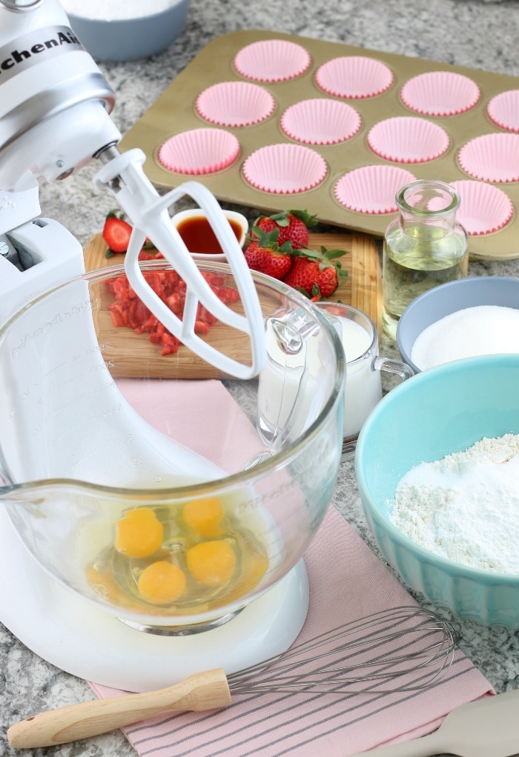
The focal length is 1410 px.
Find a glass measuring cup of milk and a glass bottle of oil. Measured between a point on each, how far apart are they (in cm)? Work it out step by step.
Glass measuring cup of milk: pixel (359, 367), depth ≈ 97.0 cm
Glass bottle of oil: pixel (420, 246), depth ≈ 106.4 cm
Gap across the image ≈ 10.5 cm
Depth gap = 106.4 − 97.0 = 9.4 cm
Straight-line distance = √(gap across the image² + depth gap²) = √(10.5² + 9.4²) = 14.1 cm
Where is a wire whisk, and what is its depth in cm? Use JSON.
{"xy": [296, 669], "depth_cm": 83.6}
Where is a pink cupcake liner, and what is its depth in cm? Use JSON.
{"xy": [372, 188], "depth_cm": 119.3}
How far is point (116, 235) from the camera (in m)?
1.14
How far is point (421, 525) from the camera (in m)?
0.87
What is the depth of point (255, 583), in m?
0.80
